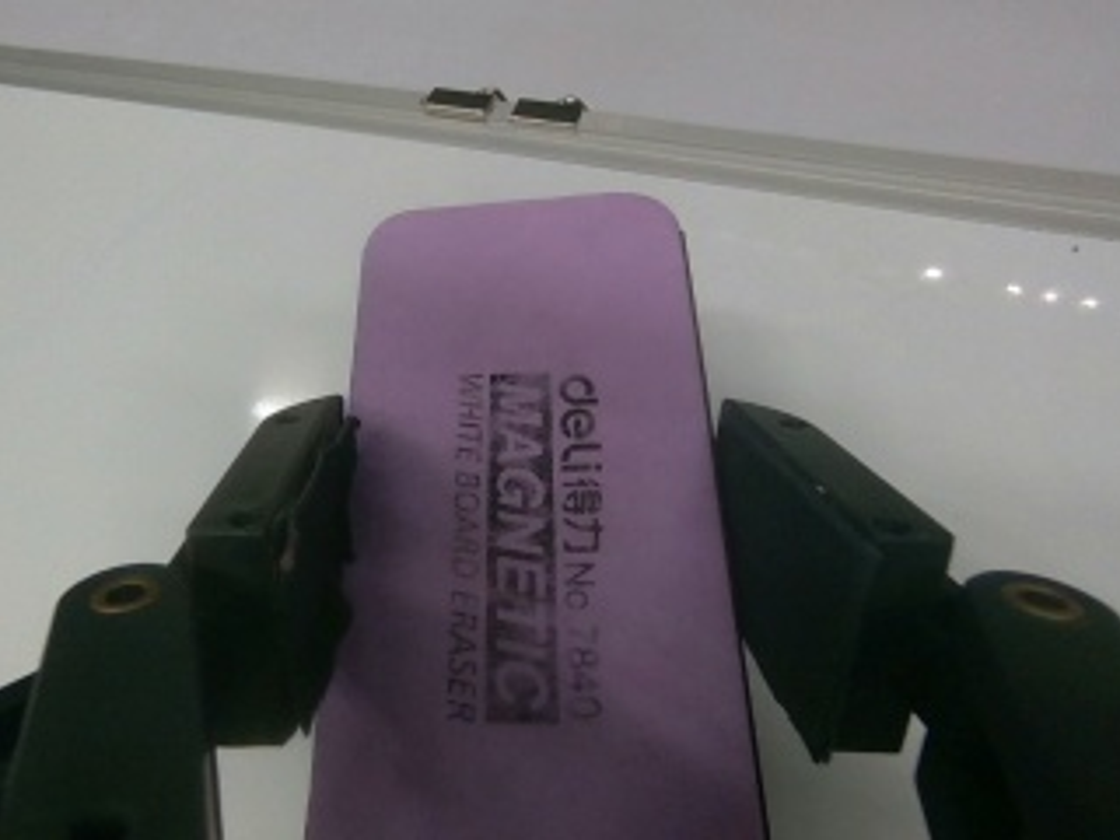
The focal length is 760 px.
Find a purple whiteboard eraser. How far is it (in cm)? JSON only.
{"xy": [533, 708], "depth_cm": 7.8}
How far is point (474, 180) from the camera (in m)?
0.197
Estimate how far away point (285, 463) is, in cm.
8.0
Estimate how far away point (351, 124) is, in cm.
21.4
